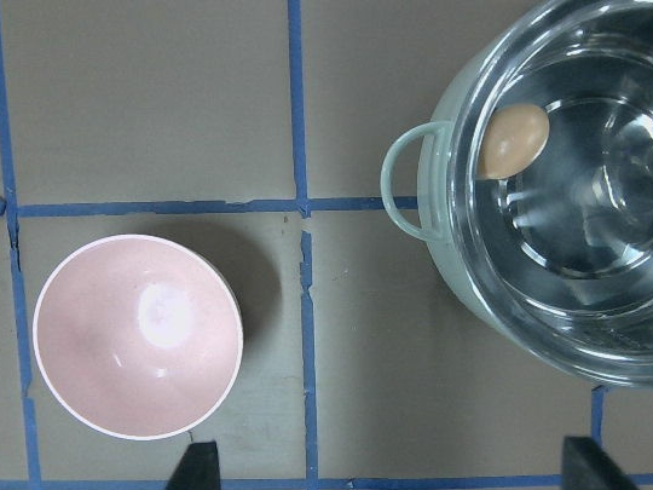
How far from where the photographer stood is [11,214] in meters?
0.470

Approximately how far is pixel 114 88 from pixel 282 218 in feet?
0.554

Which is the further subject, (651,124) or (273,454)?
(273,454)

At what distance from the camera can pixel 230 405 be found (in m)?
0.475

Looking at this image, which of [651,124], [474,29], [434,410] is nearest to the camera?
[651,124]

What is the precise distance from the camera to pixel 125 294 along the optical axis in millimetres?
453

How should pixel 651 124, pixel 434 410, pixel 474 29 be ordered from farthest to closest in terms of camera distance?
pixel 434 410 > pixel 474 29 > pixel 651 124

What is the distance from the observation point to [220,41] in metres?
0.448

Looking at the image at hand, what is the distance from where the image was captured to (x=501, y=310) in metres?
0.329

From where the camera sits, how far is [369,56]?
1.455 ft

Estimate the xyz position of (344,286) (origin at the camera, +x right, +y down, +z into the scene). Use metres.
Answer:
(0.015, 0.034, 0.461)

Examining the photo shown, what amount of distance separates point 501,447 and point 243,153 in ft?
1.068

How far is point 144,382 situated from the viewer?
1.483 ft

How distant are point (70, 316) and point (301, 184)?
0.202m

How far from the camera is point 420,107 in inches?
17.53

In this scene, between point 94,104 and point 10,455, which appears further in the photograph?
point 10,455

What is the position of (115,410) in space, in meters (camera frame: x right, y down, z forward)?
(-0.156, 0.123, 0.418)

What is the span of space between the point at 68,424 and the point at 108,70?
29.7cm

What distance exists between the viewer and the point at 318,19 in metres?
0.443

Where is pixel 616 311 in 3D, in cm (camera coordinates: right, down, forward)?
(20.9, 4.8, 39.8)

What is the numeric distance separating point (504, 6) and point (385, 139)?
13.7 centimetres

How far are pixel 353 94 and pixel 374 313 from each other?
0.178 m

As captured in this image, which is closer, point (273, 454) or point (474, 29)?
point (474, 29)
